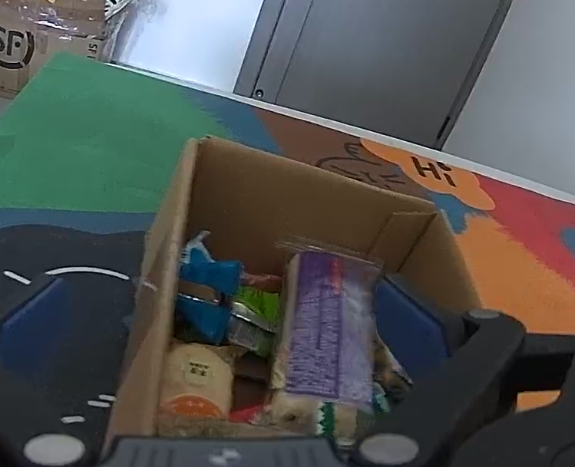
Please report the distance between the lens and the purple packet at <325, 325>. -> 27.6 centimeters.
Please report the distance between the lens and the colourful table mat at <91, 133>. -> 45.0 centimeters.
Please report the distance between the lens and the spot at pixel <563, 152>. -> 150.0 centimeters.
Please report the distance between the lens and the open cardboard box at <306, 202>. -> 32.4 centimeters.
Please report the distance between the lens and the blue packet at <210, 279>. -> 28.1 centimeters.
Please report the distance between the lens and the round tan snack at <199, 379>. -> 25.4 centimeters.
